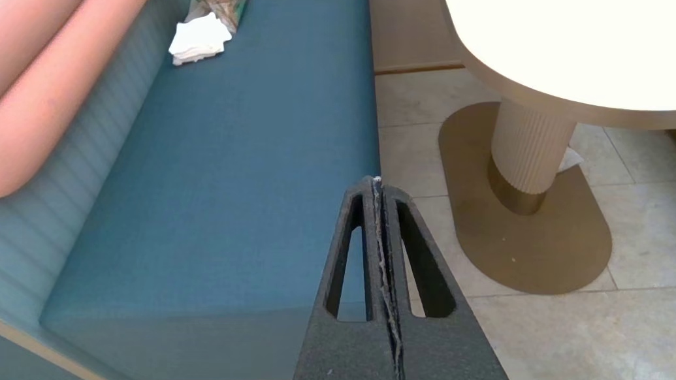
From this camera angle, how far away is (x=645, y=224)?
1.11 metres

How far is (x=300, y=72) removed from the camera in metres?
0.93

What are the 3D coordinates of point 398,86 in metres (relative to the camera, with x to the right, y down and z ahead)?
(0.228, -0.385, 1.595)

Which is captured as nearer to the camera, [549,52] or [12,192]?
[549,52]

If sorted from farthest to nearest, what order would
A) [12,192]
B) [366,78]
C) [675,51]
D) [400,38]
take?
[400,38], [366,78], [12,192], [675,51]

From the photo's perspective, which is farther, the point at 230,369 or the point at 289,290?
the point at 230,369

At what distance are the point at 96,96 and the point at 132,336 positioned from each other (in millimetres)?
449

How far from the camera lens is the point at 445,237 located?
45.06 inches

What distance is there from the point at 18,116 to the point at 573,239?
118.8 centimetres

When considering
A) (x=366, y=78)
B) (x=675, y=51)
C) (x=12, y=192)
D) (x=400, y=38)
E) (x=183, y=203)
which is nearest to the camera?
(x=675, y=51)

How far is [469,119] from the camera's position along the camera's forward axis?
1434 millimetres

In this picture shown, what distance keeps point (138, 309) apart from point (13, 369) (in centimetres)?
40.7

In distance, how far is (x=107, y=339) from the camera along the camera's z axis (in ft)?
2.09

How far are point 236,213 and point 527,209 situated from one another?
2.703 ft

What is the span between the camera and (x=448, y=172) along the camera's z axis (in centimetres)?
129.3

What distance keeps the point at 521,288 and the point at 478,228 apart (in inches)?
7.72

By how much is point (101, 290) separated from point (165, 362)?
20.7 centimetres

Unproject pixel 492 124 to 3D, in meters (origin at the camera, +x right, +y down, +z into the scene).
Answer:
(0.509, -0.216, 1.406)

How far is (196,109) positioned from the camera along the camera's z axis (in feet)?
2.90

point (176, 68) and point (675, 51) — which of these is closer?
point (675, 51)

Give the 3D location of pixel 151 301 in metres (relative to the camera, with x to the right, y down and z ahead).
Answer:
(-0.259, 0.154, 0.579)

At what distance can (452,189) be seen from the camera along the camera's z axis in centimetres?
124.9

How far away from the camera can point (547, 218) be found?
114.3 centimetres
